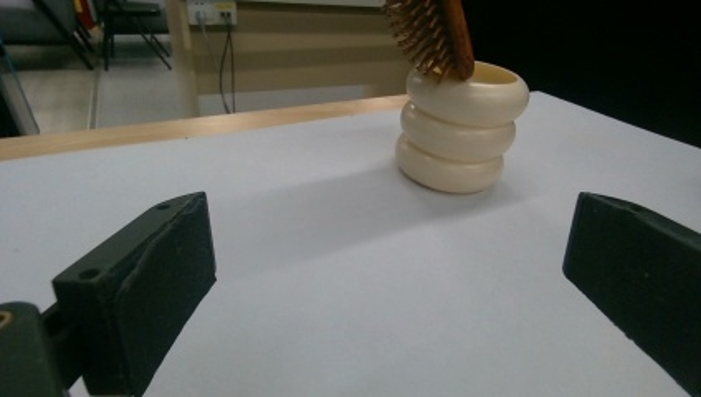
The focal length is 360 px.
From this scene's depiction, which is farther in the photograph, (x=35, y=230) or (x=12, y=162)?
(x=12, y=162)

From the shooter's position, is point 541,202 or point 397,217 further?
point 541,202

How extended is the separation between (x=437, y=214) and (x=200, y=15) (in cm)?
137.8

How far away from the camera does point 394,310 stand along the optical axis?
0.21 metres

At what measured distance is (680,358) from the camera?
68 mm

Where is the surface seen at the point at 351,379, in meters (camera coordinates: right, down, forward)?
(0.000, 0.089, 0.177)

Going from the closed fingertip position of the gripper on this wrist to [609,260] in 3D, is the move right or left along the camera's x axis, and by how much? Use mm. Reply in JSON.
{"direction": "right", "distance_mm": 50}

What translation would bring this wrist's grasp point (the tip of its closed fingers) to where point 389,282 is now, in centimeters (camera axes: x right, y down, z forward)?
(1.5, 5.2, 12.2)

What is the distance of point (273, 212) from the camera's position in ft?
0.93

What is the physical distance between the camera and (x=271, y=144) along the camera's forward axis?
377 millimetres

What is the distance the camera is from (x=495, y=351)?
0.650 feet

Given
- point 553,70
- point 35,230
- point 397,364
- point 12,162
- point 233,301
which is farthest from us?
point 553,70

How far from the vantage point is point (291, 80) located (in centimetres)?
158.2

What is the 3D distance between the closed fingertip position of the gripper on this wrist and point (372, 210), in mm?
186

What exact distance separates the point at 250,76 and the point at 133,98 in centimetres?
128.3

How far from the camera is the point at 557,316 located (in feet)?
0.73

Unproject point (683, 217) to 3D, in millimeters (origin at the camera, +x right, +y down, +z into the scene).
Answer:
(315, 17, 337)

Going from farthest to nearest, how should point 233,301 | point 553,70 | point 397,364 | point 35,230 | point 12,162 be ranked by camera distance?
point 553,70, point 12,162, point 35,230, point 233,301, point 397,364

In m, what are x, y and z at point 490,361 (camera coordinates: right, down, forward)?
(0.075, 0.088, 0.193)

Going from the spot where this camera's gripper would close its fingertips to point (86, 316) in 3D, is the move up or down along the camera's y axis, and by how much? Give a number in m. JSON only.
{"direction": "down", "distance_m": 0.017}

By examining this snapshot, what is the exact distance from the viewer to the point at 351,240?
0.27 m

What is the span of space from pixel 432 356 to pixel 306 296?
0.259ft

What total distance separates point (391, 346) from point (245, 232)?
0.430 feet

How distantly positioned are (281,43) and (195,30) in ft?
1.09

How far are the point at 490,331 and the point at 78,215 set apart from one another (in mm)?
290

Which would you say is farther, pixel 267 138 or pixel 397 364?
pixel 267 138

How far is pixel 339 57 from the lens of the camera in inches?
63.83
